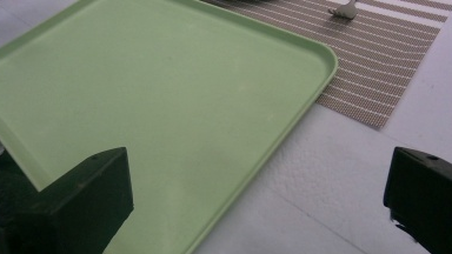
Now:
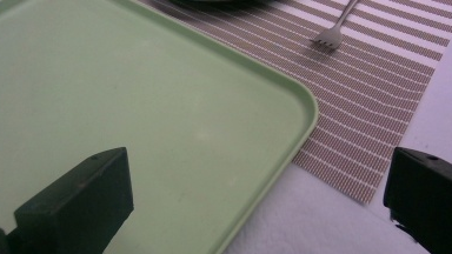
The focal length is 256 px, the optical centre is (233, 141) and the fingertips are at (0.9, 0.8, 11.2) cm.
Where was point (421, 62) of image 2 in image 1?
[428, 25]
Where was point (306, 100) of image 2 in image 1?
[327, 56]
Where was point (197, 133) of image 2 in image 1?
[238, 86]
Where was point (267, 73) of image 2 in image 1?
[292, 39]
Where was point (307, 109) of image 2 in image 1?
[328, 64]
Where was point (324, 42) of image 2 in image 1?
[341, 13]
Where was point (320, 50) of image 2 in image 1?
[338, 22]
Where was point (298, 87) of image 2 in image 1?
[319, 47]
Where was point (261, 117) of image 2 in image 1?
[290, 72]
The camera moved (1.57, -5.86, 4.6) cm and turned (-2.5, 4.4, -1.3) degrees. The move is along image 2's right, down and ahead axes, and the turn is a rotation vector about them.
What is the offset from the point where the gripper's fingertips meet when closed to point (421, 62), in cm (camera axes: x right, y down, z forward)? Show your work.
In image 1: (428, 25)
Lens distortion: small
Without the rotation = (428, 25) rotated by (2.5, -4.4, 1.3) degrees = (405, 22)
Parallax in y = 22 - 62 = -40 px
Pixels from centre = 22 - 141 = -119 px
Depth = (focal length * move down - pixels from centre * move ahead) / parallax = (256 * (-5.86) - (-119) * 4.6) / (-40) = (-1500.16 - (-547.4)) / (-40) = -952.76 / (-40) = 23.8 cm
Right of the camera ≈ 17.7 cm
Down from the camera ≈ -7.4 cm
From the fingertips = (right, down, depth) - fingertips = (17.7, -7.4, 23.8) - (0.9, 0.8, 11.2) = (16.8, -8.2, 12.6) cm
Between the fingers? no
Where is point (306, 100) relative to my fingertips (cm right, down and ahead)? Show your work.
In image 1: (327, 56)
Lens distortion: small
Without the rotation = (327, 56) rotated by (2.5, -4.4, 1.3) degrees = (308, 48)
Parallax in y = 48 - 100 = -52 px
Pixels from centre = 48 - 141 = -93 px
Depth = (focal length * move down - pixels from centre * move ahead) / parallax = (256 * (-5.86) - (-93) * 4.6) / (-52) = (-1500.16 - (-427.8)) / (-52) = -1072.36 / (-52) = 20.6 cm
Right of the camera = (x - centre x) * depth / focal length = (306 - 233) * 20.6 / 256 = 5.9 cm
Down from the camera = (y - centre y) * depth / focal length = (100 - 141) * 20.6 / 256 = -3.3 cm
From the fingertips = (right, down, depth) - fingertips = (5.9, -3.3, 20.6) - (0.9, 0.8, 11.2) = (5.0, -4.1, 9.4) cm
Between the fingers? no
